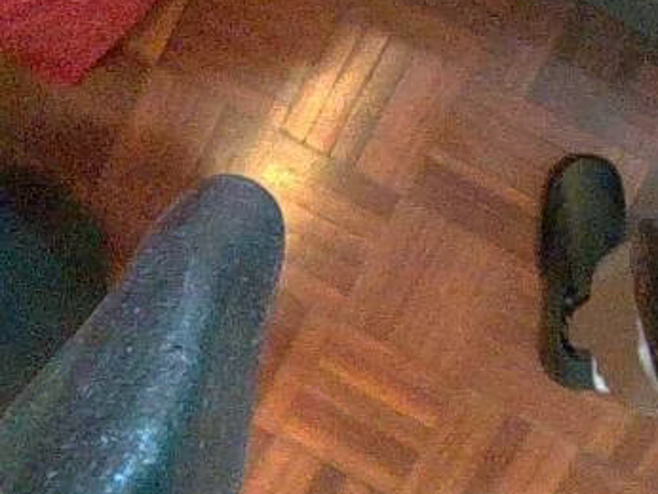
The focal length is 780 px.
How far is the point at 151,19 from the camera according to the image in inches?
25.31

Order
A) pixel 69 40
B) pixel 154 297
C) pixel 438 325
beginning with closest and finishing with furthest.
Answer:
pixel 154 297 < pixel 69 40 < pixel 438 325

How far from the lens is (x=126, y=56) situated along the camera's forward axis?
0.653 m

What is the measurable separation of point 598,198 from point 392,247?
175 millimetres

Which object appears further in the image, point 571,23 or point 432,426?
point 432,426

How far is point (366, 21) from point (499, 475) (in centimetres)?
40.5

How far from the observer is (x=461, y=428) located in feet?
2.210

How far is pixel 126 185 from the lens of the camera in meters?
0.679

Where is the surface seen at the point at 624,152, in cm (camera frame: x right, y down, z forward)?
(24.3, -7.7, 61.3)

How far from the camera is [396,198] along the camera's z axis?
2.126 ft

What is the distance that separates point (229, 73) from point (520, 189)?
0.860 ft

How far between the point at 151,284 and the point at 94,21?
56.4 cm

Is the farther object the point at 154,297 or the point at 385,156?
the point at 385,156

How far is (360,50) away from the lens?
2.059ft

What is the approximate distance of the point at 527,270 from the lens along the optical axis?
642 mm

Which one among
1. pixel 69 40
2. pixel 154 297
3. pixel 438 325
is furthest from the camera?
pixel 438 325

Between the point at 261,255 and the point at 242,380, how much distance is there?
0.053 feet

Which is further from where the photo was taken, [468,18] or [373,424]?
[373,424]

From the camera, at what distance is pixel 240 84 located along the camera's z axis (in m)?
0.649

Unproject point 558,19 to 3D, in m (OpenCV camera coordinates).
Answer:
(0.184, -0.184, 0.599)

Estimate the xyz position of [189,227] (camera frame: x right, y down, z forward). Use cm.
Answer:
(-1.5, -0.2, 8.4)

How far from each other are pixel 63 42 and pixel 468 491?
1.629ft

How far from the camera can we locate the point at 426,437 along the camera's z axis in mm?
680
